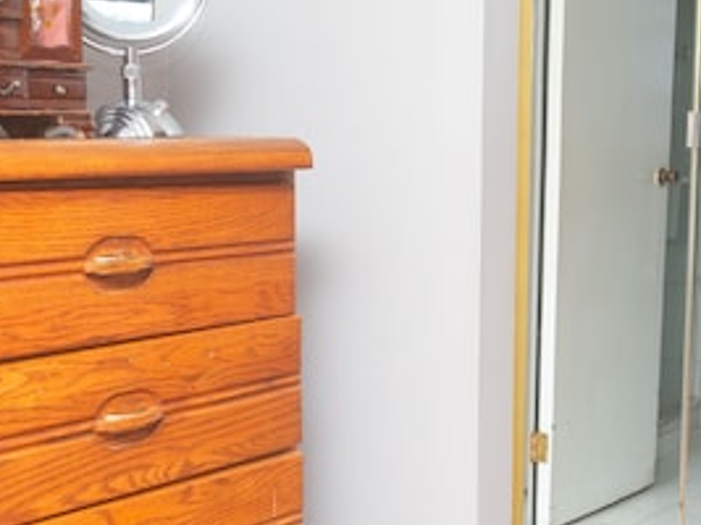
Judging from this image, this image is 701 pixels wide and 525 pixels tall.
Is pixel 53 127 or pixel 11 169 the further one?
pixel 53 127

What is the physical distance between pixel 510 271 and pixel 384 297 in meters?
0.21

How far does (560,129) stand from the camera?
3.02 m

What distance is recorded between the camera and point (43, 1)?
2.19 m

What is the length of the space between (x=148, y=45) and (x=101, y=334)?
2.03 feet

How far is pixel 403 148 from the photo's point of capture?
8.64 ft

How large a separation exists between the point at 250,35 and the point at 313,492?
80 centimetres

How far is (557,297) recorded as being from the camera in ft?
9.98

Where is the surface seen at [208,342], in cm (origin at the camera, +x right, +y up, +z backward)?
(-19, -11, -218)

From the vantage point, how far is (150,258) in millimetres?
2080

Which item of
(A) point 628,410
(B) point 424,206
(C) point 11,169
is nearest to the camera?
(C) point 11,169

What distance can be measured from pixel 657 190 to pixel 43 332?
1.81 metres

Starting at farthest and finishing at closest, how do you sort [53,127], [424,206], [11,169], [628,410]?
[628,410]
[424,206]
[53,127]
[11,169]

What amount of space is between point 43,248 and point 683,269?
1.95 meters

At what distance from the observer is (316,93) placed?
2723 millimetres

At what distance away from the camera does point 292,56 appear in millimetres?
2744

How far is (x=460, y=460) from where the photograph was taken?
262 cm

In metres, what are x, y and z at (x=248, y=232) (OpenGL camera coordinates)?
(-0.14, 0.04, -2.24)

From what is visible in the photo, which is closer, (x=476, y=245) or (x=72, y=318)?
(x=72, y=318)

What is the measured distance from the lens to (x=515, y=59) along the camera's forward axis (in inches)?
104

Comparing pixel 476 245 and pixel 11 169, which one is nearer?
pixel 11 169

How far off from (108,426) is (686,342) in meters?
1.84

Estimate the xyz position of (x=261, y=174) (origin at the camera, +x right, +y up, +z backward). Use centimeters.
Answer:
(-13, 12, -228)
